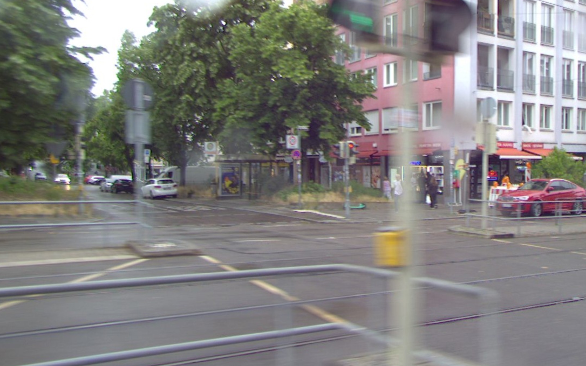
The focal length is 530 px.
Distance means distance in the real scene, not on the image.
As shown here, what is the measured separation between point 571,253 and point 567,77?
2632cm

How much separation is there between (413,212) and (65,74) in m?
19.3

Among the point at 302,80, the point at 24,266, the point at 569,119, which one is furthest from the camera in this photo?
the point at 569,119

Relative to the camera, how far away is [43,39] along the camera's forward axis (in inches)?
782

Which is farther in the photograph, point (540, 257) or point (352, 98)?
point (352, 98)

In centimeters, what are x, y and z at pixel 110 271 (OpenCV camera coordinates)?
(-269, 127, 830)

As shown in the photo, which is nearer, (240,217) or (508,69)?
(240,217)

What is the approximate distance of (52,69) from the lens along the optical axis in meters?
20.8

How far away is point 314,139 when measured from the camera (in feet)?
91.7

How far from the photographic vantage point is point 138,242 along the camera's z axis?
34.8ft

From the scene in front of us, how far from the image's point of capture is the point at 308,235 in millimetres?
13106

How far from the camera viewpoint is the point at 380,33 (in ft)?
9.14

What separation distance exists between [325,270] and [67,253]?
4630 mm

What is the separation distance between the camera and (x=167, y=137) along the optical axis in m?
43.2

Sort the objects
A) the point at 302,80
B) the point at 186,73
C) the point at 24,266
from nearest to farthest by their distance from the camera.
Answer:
the point at 24,266 < the point at 302,80 < the point at 186,73

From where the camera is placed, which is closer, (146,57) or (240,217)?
(240,217)

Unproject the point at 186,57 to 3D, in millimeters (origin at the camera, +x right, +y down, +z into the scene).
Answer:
(-6645, -7638, 34614)

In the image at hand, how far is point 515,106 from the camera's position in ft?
96.8

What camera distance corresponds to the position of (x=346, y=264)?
349 inches

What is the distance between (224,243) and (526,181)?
18.9 metres

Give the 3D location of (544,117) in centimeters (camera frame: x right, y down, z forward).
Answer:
(1577, -397, 3180)

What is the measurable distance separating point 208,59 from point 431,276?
2940cm

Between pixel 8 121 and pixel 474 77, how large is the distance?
21501 mm
